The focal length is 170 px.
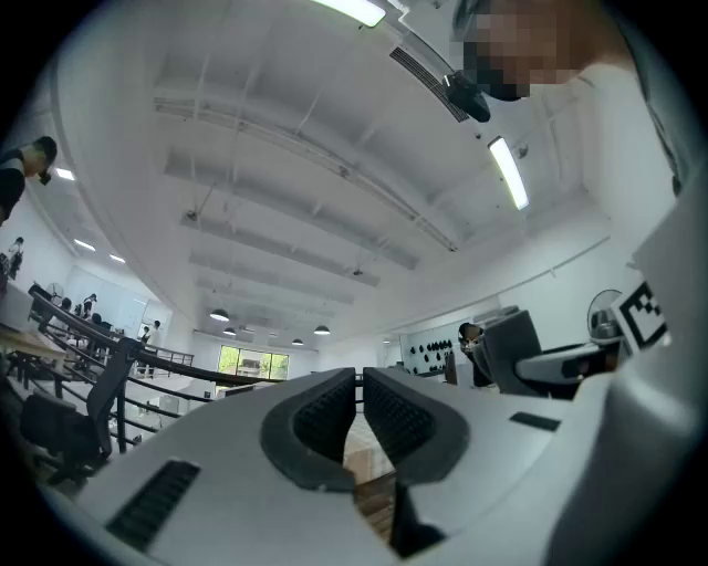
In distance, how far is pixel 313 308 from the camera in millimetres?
6532

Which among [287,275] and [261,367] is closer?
[287,275]

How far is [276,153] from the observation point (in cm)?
185.7

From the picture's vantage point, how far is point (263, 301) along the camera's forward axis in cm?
558.6

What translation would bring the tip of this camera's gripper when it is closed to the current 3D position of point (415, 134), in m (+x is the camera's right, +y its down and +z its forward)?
(0.733, -1.936, 1.510)

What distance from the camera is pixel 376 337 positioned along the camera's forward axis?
17.244 feet

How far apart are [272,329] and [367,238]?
5448 millimetres

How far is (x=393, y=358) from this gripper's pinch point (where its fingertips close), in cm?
656.1

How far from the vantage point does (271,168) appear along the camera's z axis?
2072 mm

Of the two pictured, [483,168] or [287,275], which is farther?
[287,275]

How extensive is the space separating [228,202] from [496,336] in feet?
12.742

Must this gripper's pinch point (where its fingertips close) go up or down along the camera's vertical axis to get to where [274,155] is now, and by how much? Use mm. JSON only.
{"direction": "up", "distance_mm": 1876}

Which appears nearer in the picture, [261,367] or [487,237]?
[487,237]

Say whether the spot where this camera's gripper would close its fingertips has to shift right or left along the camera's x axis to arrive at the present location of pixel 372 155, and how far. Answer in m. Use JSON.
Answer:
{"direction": "right", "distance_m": 0.204}

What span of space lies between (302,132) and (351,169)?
75.7cm

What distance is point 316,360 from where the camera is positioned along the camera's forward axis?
685.8cm

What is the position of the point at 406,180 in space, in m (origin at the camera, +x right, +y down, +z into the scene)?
(0.764, -1.570, 2.259)

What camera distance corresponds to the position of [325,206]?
279.1cm

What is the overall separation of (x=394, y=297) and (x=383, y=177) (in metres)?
3.381

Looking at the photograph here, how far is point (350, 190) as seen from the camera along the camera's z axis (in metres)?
2.499

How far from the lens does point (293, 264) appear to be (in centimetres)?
435.9

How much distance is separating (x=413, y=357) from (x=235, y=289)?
6918 mm

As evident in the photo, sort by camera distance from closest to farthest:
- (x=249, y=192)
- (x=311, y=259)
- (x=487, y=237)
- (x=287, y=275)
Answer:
(x=249, y=192) < (x=487, y=237) < (x=311, y=259) < (x=287, y=275)

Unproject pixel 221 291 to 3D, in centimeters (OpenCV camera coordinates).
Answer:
(-474.1, 28.9, 493.1)

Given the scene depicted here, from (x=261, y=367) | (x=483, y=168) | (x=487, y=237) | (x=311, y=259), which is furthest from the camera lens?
(x=261, y=367)

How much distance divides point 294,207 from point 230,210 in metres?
1.399

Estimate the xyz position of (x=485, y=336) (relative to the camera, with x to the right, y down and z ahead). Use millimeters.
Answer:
(162, 68, 174)
